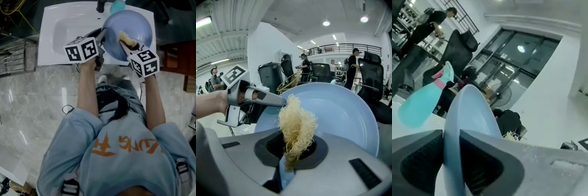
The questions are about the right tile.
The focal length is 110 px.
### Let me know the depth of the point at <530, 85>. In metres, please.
Its depth is about 3.639 metres.

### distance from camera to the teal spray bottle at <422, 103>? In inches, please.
I'd estimate 9.7 inches.

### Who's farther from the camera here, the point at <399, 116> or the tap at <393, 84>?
I'd go with the point at <399, 116>.

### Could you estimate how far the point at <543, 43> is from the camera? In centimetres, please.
Close to 432.2 centimetres.

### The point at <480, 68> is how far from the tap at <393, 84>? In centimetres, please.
My estimate is 500.1 centimetres.

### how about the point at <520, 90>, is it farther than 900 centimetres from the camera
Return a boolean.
False

